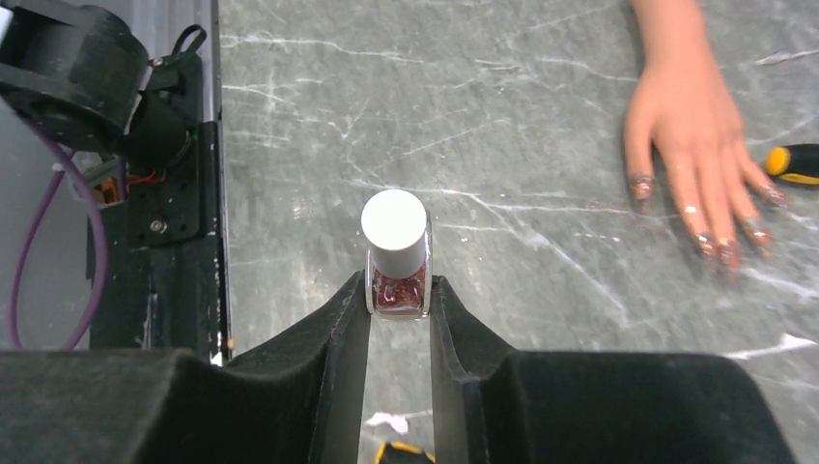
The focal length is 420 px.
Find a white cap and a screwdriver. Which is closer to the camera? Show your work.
White cap: pixel (393, 215), depth: about 10.0 cm
Screwdriver: pixel (792, 163), depth: about 30.4 cm
Comparison: 10.0 < 30.4
Answer: white cap
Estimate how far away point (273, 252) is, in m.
0.364
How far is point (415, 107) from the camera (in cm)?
38.5
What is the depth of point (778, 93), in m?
0.346
